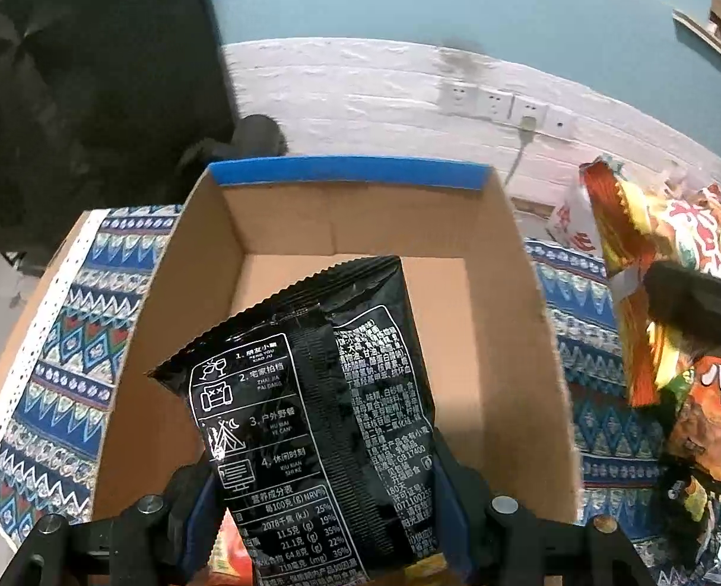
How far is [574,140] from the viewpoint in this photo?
2.395ft

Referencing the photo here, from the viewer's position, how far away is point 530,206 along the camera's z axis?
0.918 metres

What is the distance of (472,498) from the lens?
7.6 centimetres

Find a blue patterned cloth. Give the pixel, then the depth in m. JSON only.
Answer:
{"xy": [55, 354], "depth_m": 0.273}

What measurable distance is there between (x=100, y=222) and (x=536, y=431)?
49.5 cm

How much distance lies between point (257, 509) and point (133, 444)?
0.412 feet

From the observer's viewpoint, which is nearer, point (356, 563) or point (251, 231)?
point (356, 563)

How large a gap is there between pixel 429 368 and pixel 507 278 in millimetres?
94

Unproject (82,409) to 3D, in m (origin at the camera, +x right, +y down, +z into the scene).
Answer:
(-0.255, 0.100, 0.249)

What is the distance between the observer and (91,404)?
0.254 metres

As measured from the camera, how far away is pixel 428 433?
0.100 metres

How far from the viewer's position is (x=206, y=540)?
0.222ft

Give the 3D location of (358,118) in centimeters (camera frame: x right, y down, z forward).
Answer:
(0.4, -42.7, 81.8)

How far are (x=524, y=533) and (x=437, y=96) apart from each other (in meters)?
0.857

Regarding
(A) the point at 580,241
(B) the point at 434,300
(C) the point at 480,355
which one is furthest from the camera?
(A) the point at 580,241

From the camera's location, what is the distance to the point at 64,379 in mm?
262

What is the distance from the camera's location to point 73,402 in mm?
251

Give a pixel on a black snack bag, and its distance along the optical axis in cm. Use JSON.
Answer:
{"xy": [310, 414], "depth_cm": 9.3}

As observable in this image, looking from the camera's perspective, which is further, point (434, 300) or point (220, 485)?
point (434, 300)
